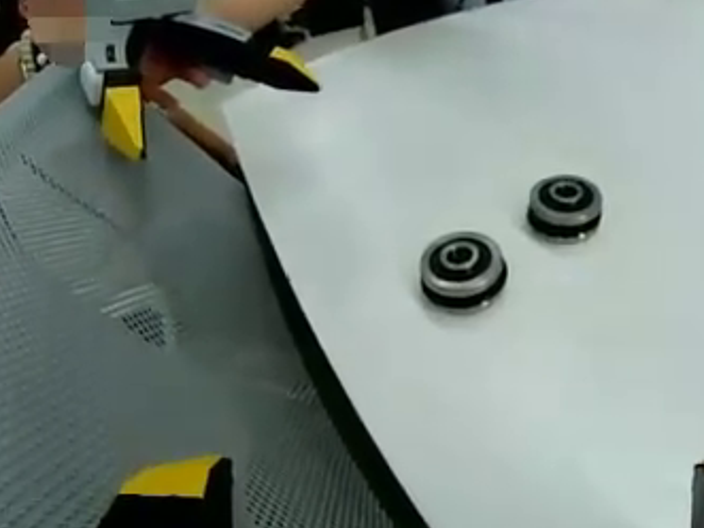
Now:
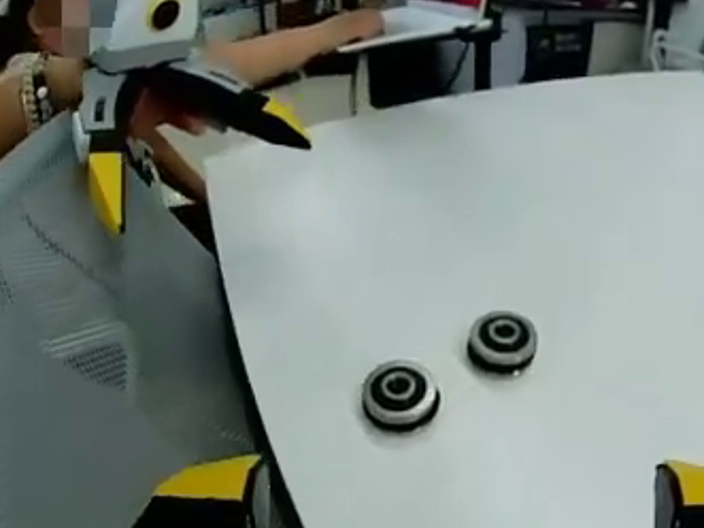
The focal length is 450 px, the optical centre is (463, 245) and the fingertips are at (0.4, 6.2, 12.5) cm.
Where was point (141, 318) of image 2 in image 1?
[164, 246]
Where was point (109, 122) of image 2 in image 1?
[122, 63]
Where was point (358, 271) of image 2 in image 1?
[395, 163]
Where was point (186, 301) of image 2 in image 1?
[213, 226]
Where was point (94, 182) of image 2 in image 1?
[111, 114]
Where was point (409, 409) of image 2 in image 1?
[474, 279]
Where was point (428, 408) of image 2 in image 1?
[495, 277]
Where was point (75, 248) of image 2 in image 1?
[86, 190]
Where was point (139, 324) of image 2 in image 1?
[162, 253]
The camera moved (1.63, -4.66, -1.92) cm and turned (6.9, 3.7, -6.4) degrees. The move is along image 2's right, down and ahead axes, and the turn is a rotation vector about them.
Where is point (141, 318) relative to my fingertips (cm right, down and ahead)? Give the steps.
Same point in image 1: (164, 246)
Lens distortion: too large to triangulate
Estimated depth ≈ 22.7 cm
Right of the camera ≈ -20.1 cm
Down from the camera ≈ 4.6 cm
From the fingertips = (right, down, depth) − fingertips = (-20.1, 4.6, 22.7) − (0.4, 6.2, 12.5) = (-20.5, -1.6, 10.2) cm
Between the fingers? no
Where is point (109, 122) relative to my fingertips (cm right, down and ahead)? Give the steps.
Same point in image 1: (122, 63)
Lens distortion: too large to triangulate
Estimated depth ≈ 19.9 cm
Right of the camera ≈ -21.0 cm
Down from the camera ≈ -7.3 cm
From the fingertips = (right, down, depth) − fingertips = (-21.0, -7.3, 19.9) − (0.4, 6.2, 12.5) = (-21.4, -13.5, 7.4) cm
Between the fingers? no
